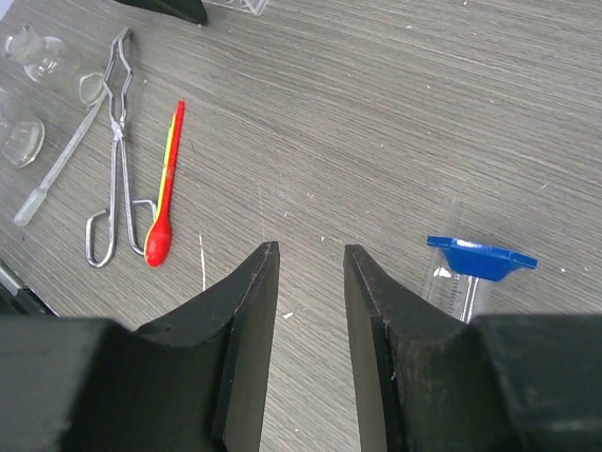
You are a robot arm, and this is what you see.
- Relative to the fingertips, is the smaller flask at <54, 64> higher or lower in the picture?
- In the picture, the smaller flask at <54, 64> appears higher than the fingertips.
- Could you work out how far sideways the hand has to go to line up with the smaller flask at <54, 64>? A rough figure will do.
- It comes to 23 cm left.
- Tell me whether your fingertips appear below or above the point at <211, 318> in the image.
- In the image, the fingertips are above the point at <211, 318>.
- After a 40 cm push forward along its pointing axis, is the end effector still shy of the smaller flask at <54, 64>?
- nope
